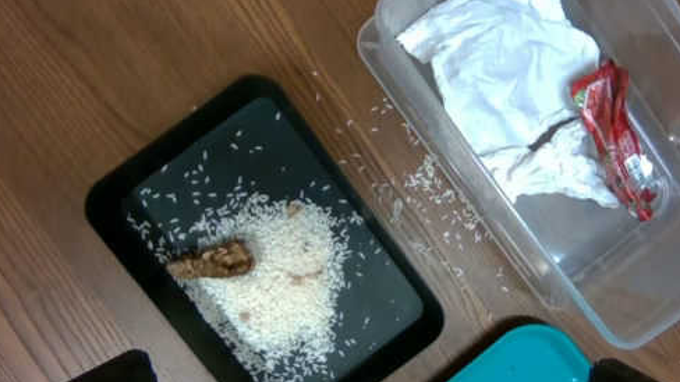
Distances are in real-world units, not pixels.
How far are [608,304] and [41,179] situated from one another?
496 millimetres

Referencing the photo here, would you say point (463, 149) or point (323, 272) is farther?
point (323, 272)

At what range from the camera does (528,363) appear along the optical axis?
15.95 inches

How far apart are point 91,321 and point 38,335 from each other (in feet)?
0.151

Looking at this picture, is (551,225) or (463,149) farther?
(551,225)

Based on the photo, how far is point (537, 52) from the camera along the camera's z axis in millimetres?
383

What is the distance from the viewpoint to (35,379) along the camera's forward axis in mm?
404

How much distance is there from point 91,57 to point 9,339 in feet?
0.828

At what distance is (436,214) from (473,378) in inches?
6.21

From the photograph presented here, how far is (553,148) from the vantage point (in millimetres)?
387

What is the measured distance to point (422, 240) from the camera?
0.410 m

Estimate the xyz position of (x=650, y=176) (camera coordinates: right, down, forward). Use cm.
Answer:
(28.7, -1.4, 39.7)

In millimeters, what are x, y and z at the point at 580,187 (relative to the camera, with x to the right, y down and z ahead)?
(215, -3, 389)

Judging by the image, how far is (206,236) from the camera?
15.95 inches

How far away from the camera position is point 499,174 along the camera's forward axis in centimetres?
39.3

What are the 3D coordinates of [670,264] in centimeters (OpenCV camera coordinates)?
(28.1, 6.2, 35.7)

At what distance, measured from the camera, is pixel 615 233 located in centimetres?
41.0

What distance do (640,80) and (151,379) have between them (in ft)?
1.484

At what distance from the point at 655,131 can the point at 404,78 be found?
0.249m

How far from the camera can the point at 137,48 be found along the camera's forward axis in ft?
1.339
